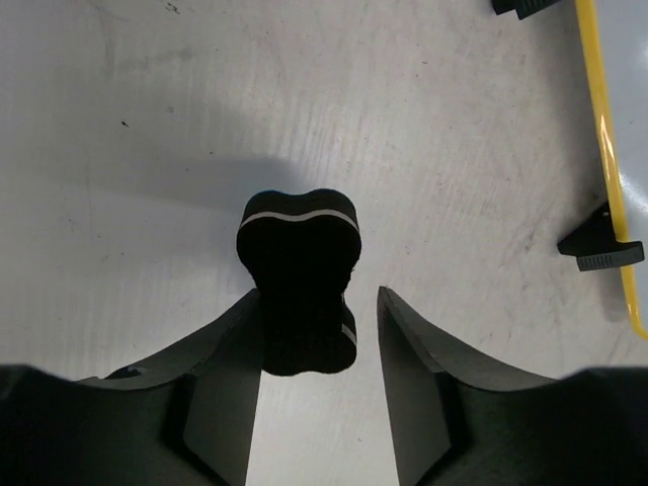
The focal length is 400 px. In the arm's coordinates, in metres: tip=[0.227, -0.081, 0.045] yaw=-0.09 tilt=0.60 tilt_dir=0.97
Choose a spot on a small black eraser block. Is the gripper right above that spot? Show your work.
Small black eraser block: pixel (301, 253)
Where the gripper would land: (321, 295)
Offset right in the image ≈ -0.010 m
Offset up in the image ≈ 0.023 m
Image right, in the arm's axes = (cos(yaw), sin(yaw)) = (cos(-0.09), sin(-0.09)) = (0.996, -0.090)
Image up, in the arm's axes = (-sin(yaw), cos(yaw)) = (0.090, 0.996)
Move = offset right * image right + offset up * image up = -0.010 * (0.996, -0.090) + 0.023 * (0.090, 0.996) = (-0.008, 0.024) m
New position = tip + move = (0.227, -0.081) + (-0.008, 0.024) = (0.219, -0.057) m
Distance to move = sqrt((-0.008)^2 + 0.024^2) = 0.025 m
Lined up (within 0.02 m)? 0.025 >= 0.02, so no
